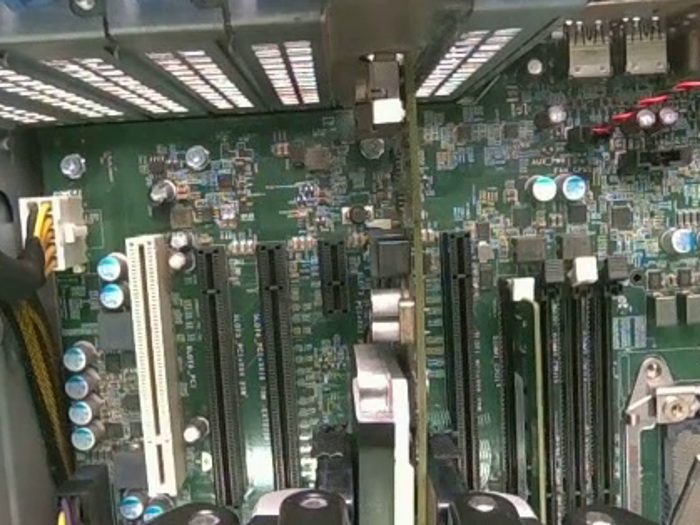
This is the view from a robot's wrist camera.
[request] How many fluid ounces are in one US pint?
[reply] There are 16 US fluid ounces in one US pint.
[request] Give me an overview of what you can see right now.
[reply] I'm looking down into an open computer case with a green circuit board covered in small components. Several long slots run across the board, mostly black with one white, and a card stands upright near the middle. Vented metal slot covers line the top left, and yellow and black cables run along the left side.
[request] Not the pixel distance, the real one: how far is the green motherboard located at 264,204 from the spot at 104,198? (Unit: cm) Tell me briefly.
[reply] About 5.4 cm, straight-line.
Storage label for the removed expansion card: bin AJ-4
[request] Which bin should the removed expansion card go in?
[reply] The removed expansion card should go in bin AJ-4.
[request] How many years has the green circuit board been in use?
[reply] I can't tell from the photo how long the board has been in use.
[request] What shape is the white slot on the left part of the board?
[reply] A long, narrow rectangle
